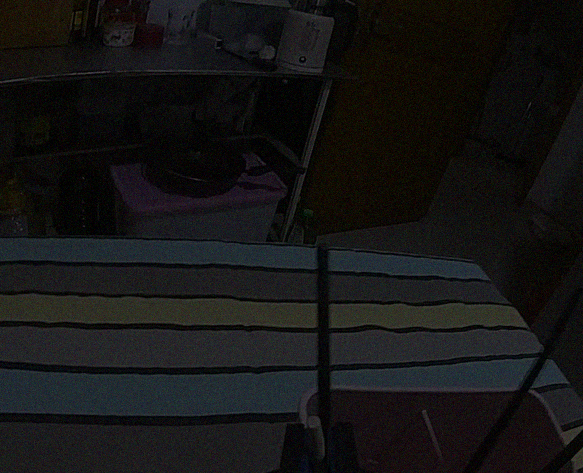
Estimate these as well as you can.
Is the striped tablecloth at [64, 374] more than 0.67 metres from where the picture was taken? No
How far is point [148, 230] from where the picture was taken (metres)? 1.3 metres
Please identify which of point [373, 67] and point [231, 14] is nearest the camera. Point [231, 14]
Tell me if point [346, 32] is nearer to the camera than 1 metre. No
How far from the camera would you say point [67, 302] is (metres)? 0.4 metres
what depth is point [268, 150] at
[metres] 1.7 metres
